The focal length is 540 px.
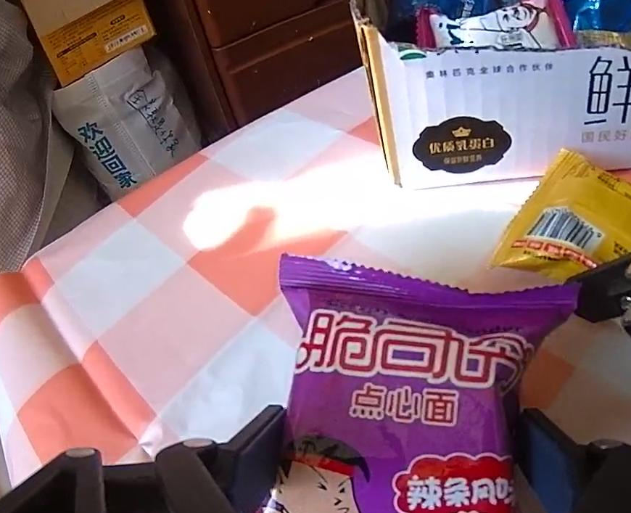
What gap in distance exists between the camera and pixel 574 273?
0.164 m

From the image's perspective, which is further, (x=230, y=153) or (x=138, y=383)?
(x=230, y=153)

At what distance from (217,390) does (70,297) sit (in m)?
0.107

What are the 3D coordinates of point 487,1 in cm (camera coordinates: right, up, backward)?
(8.6, 13.7, -25.3)

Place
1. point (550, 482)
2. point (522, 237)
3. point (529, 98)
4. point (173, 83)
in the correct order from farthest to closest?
point (173, 83)
point (529, 98)
point (522, 237)
point (550, 482)

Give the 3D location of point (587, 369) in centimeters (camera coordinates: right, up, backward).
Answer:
(9.4, -3.9, -16.9)

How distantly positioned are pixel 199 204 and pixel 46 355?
0.108m

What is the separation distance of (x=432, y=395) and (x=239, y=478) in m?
0.051

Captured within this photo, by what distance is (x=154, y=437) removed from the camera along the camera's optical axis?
192 millimetres

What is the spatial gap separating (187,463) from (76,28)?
1.915 ft

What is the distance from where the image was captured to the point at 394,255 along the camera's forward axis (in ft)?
0.730

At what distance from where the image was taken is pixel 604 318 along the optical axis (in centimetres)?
13.8

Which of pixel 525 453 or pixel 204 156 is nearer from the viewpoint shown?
pixel 525 453

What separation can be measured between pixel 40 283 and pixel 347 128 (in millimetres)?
187

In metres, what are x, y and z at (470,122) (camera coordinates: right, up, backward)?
(0.062, 0.056, -0.212)

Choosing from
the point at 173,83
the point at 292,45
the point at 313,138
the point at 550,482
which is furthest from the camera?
the point at 173,83

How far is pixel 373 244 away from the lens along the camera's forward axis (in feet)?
0.750

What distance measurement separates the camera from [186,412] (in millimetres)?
196

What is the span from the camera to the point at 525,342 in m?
0.131

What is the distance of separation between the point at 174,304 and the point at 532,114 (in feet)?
0.568

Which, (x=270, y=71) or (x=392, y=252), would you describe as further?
(x=270, y=71)

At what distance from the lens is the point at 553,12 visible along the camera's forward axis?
205 mm

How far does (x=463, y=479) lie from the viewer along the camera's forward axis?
11.7 cm
